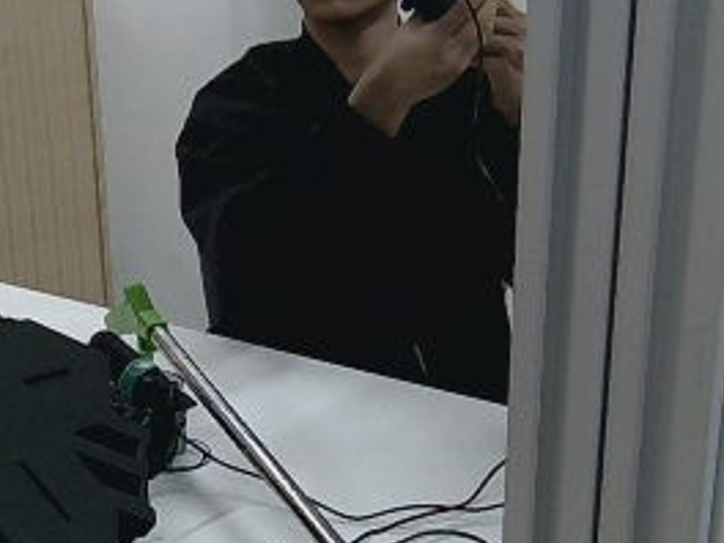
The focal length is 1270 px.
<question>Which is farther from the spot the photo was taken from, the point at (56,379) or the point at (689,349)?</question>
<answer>The farther one is the point at (56,379).</answer>
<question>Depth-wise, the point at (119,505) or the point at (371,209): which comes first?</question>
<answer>the point at (119,505)</answer>
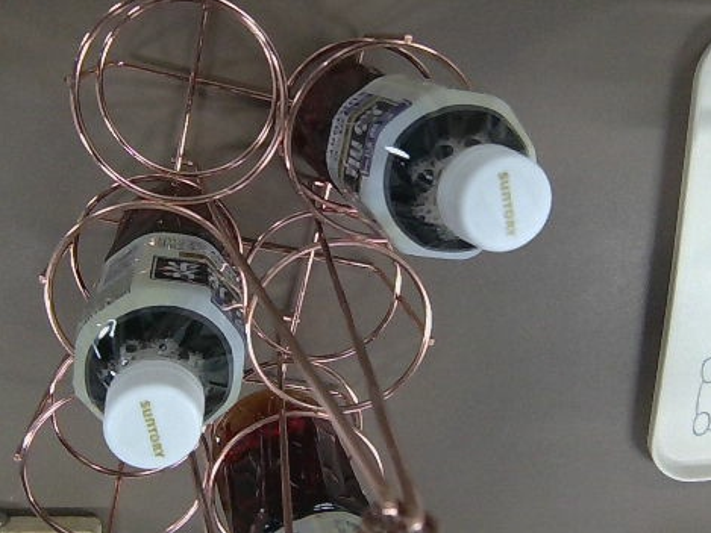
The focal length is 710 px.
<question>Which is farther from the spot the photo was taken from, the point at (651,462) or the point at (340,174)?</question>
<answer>The farther one is the point at (651,462).</answer>
